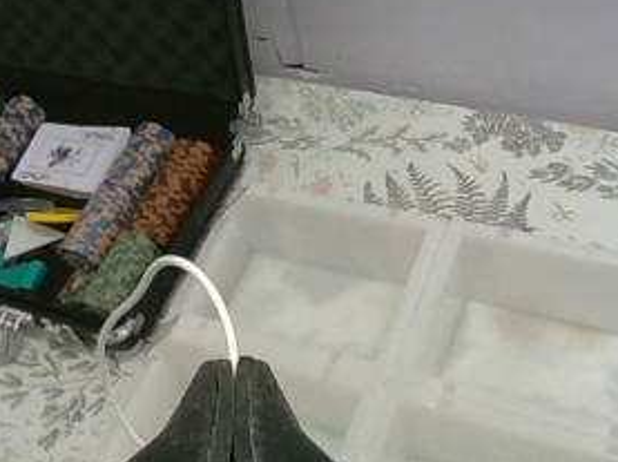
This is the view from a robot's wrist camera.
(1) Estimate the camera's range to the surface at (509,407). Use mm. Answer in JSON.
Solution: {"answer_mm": 480}
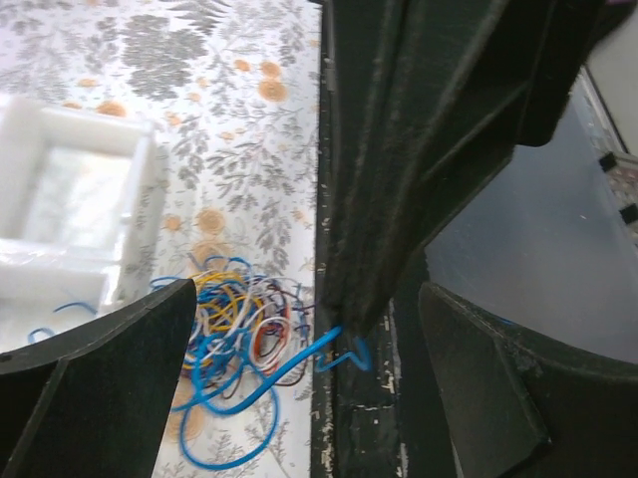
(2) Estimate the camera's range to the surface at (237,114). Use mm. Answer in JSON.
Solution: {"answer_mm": 487}
